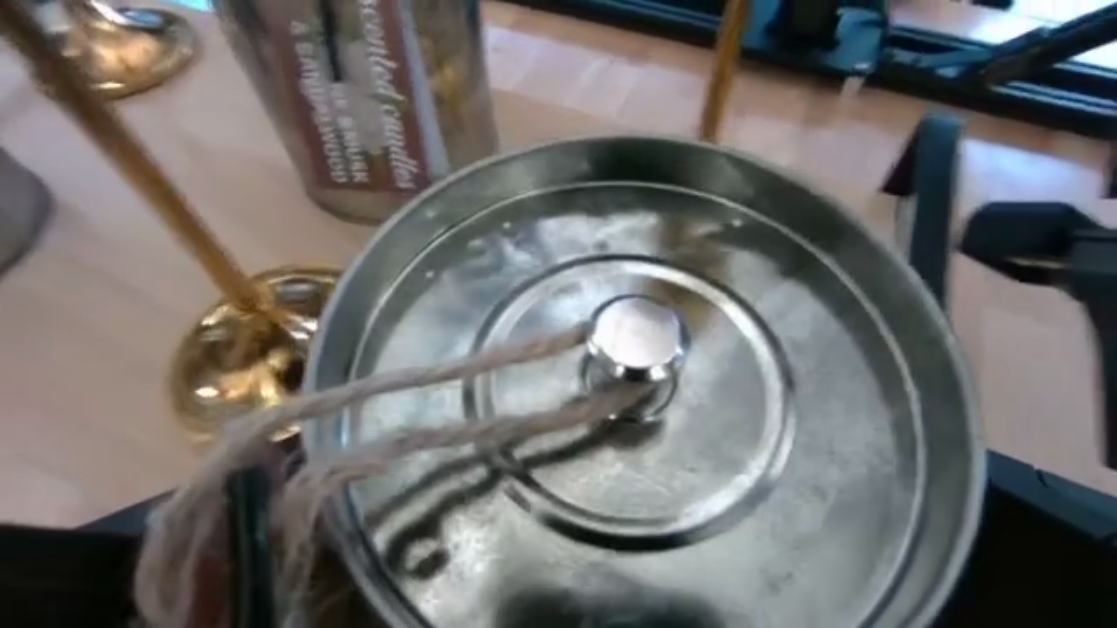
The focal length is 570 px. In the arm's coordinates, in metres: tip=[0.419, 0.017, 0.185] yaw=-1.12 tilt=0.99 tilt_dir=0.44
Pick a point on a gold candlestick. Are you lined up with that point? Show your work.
Gold candlestick: at (241, 351)
Going straight down, the gripper lands at: (599, 498)
Offset right in the image ≈ -0.099 m
Offset up in the image ≈ 0.036 m
Image right, in the arm's axes = (cos(yaw), sin(yaw)) = (cos(-1.12), sin(-1.12)) = (0.436, -0.900)
Image up, in the arm's axes = (-sin(yaw), cos(yaw)) = (0.900, 0.436)
Move = offset right · image right + offset up · image up = -0.099 · (0.436, -0.900) + 0.036 · (0.900, 0.436) = (-0.011, 0.105) m
Target = tip + move = (0.419, 0.017) + (-0.011, 0.105) = (0.408, 0.122) m
Length of the move = √((-0.011)² + 0.105²) = 0.106 m
Lined up (within 0.02 m)? 0.106 ≥ 0.02, so no
